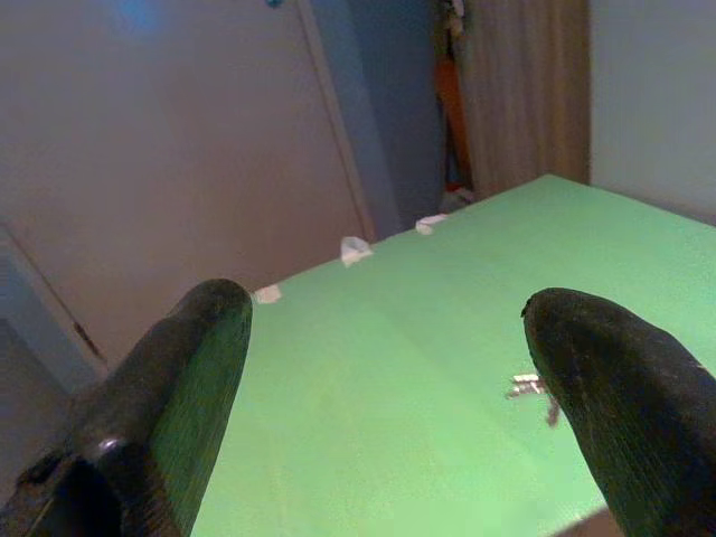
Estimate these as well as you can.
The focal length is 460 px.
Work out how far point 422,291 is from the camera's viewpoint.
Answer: 0.549 m
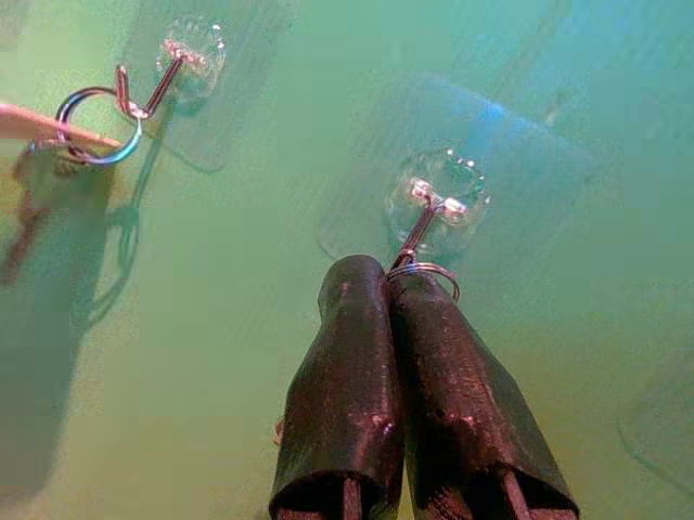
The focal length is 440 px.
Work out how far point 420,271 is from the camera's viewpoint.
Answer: 0.111 m
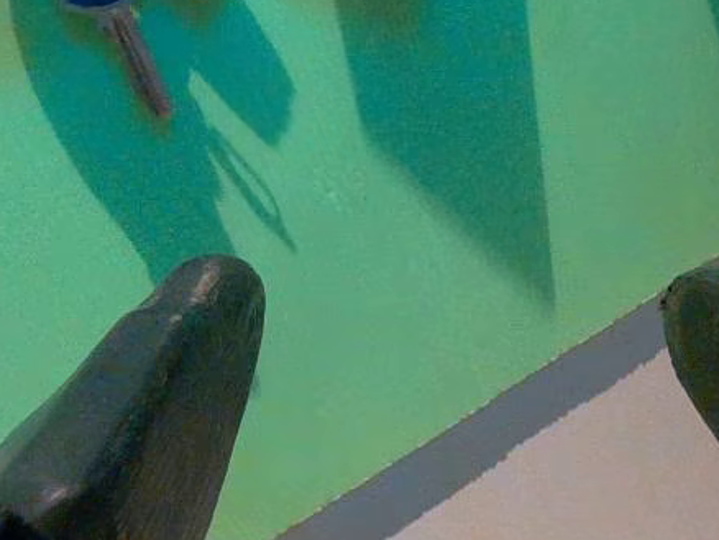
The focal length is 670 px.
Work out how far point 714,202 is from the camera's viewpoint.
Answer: 0.306 m
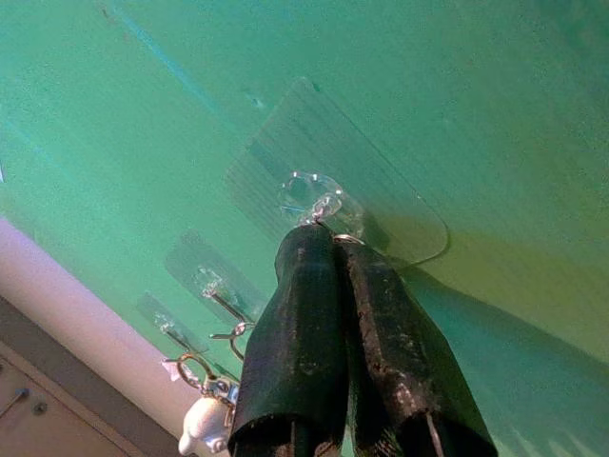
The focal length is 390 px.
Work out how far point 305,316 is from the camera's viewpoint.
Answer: 0.063 m
